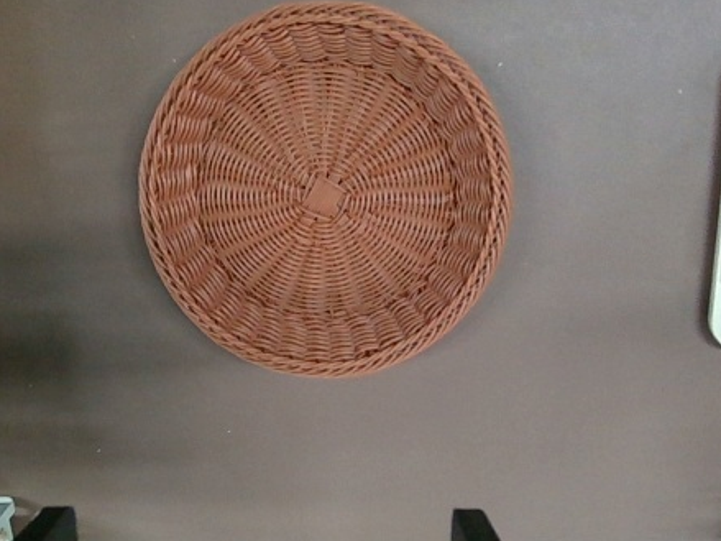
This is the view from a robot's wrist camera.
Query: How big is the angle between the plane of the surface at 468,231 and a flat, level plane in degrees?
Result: 57 deg
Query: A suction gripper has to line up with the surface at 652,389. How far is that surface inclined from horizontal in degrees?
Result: 0 deg
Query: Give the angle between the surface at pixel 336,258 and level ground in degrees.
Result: 1 deg
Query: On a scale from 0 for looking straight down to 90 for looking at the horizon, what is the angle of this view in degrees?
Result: 13 deg
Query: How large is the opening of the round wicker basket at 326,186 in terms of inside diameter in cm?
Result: 26.9 cm
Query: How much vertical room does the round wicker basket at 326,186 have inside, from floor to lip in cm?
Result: 4.4 cm
